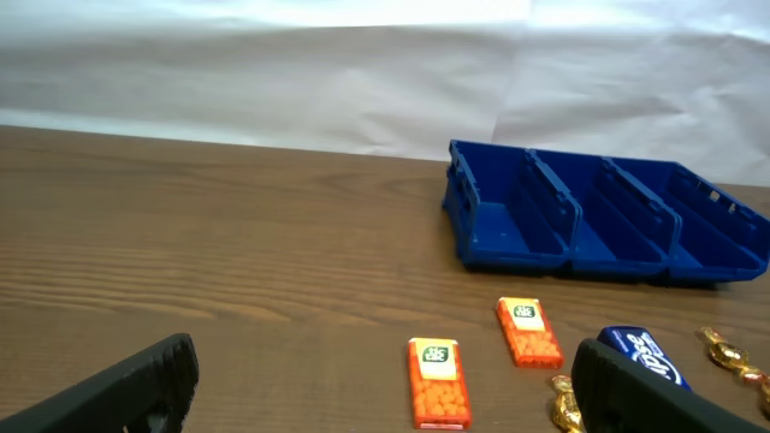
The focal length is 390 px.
Could you estimate how far the orange pack at [439, 391] is from the fingertips of the gripper, in millimetres? Roughly is fine. Digits only.
192
Is the gold-wrapped candy at [562, 383] to your left, gripper-wise? Answer yes or no.
No.
Which way, up or down in its own camera frame, should the end effector shift to point directly at the gold-wrapped candy at [562, 383]?
down
How far should the end effector advance along its axis to be level with the gold-wrapped candy at [562, 383], in millimetres? Roughly is fine. Digits only.
143
